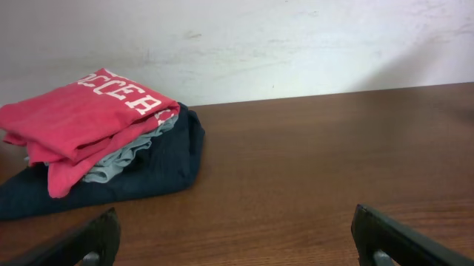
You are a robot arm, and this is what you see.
How far forward must the end effector still travel before its fingertips draw even with the navy garment seen at (160, 174)?
(A) 4.3 inches
(B) 15.2 inches
(C) 8.1 inches
(C)

How much do the fingers need to go left or right to get in line with the light grey-blue garment seen at (109, 167)?
(A) left by 6.7 inches
(B) right by 6.7 inches
(A)

Measure the sideways offset of the navy garment seen at (160, 174) from the jaws.
(A) left by 4.2 inches
(B) right by 4.2 inches
(A)

In gripper-forward terms, how far away is the light grey-blue garment seen at (109, 167) from the tips?
(A) 7.6 inches
(B) 3.8 inches
(A)

